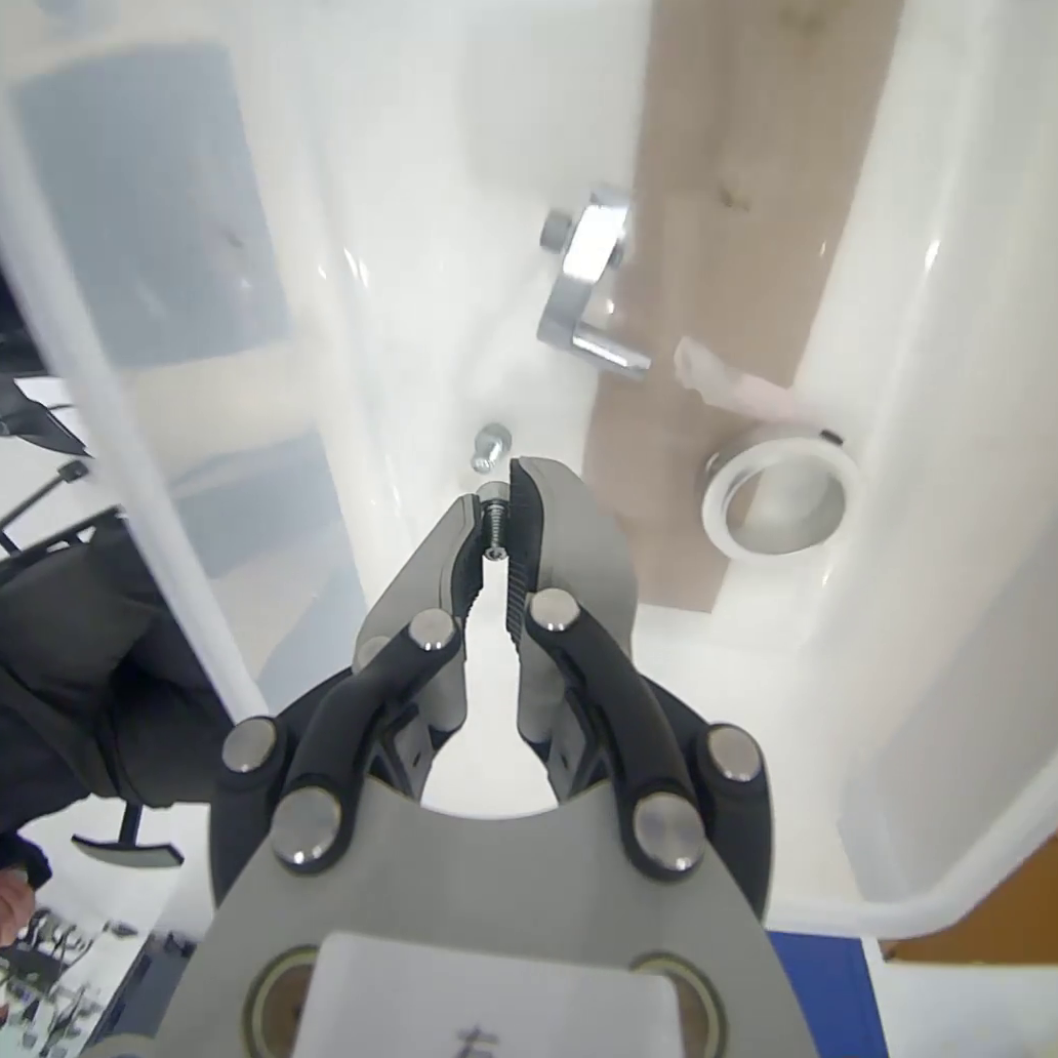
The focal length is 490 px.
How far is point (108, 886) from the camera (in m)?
3.045
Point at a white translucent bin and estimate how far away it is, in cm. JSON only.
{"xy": [262, 206], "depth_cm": 14.9}
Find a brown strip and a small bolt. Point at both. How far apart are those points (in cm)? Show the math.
Brown strip: pixel (764, 82), depth ≈ 11.5 cm
Small bolt: pixel (494, 439), depth ≈ 17.4 cm
Difference across the image ≈ 10.3 cm
Depth difference = 17.4 - 11.5 = 5.9 cm
Total distance = sqrt(difference across the image^2 + depth difference^2) = sqrt(10.3^2 + 5.9^2) = 11.9 cm
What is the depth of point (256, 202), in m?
0.148
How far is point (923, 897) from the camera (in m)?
0.124
